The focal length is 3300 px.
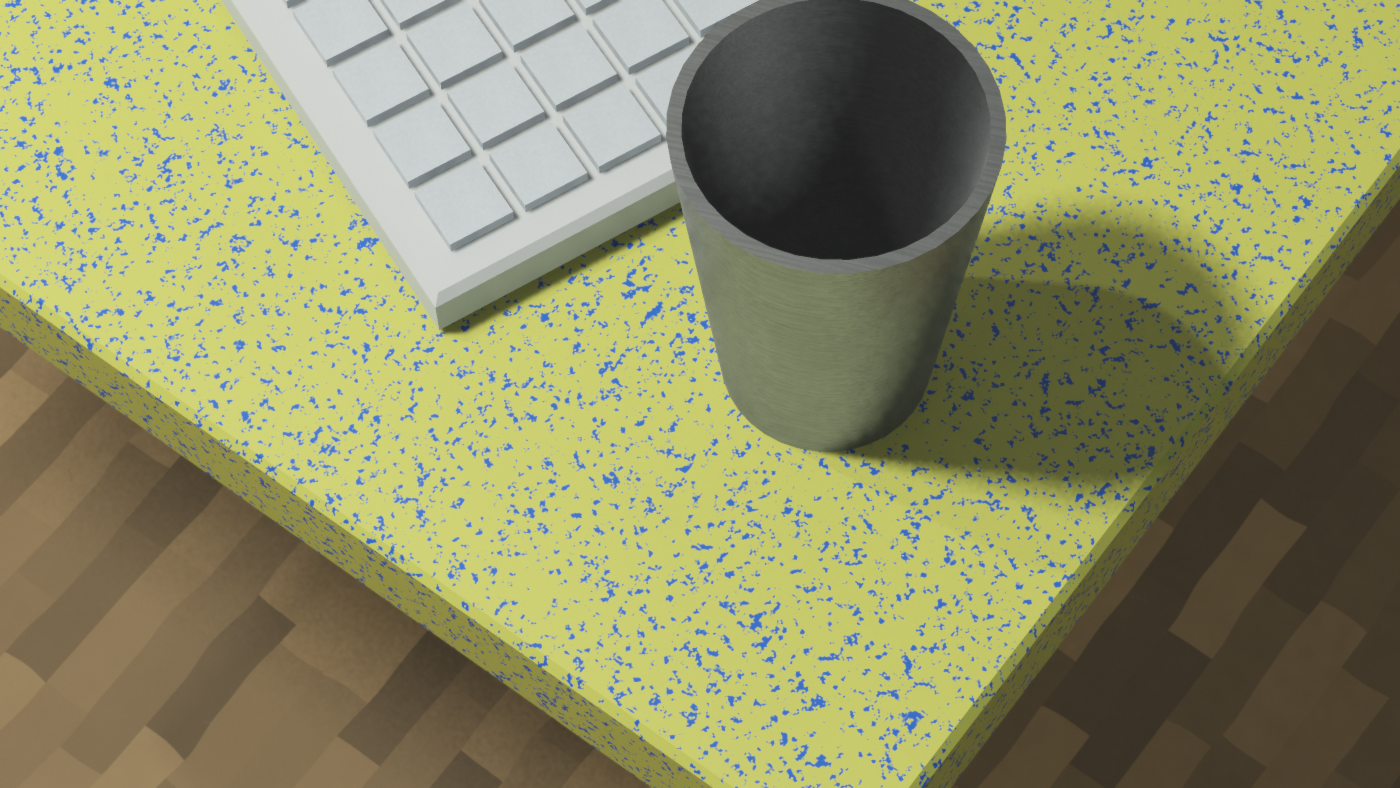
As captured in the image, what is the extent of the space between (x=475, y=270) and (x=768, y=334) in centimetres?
8.8

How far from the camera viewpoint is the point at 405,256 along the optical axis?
72.8cm

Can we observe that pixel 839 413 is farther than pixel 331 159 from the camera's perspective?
No

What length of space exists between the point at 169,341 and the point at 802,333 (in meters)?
0.157

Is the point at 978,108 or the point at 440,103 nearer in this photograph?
the point at 978,108

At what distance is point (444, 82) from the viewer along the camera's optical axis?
29.33 inches

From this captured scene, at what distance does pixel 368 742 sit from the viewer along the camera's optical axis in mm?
1415

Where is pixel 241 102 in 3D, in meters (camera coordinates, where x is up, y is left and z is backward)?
(0.067, 0.106, -0.763)

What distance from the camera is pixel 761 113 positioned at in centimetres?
68.3

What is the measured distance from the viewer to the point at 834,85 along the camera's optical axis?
2.238ft

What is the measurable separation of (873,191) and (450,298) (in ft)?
0.314

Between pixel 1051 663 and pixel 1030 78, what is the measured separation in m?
0.696

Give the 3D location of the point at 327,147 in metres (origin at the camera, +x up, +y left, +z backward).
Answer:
(0.056, 0.084, -0.744)

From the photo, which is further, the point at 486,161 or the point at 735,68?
the point at 486,161

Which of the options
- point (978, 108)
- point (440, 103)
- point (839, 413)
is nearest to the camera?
point (978, 108)

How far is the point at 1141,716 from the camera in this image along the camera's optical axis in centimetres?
141.6

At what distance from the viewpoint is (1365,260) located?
152.0cm

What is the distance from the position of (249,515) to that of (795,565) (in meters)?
0.792

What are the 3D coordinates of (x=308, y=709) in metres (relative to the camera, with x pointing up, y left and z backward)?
(-0.136, 0.169, -1.422)

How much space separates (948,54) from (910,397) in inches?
3.35

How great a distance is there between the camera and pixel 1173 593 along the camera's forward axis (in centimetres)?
144.3

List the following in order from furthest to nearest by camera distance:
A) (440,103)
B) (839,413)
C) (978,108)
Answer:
1. (440,103)
2. (839,413)
3. (978,108)

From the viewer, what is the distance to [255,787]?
1.406 meters
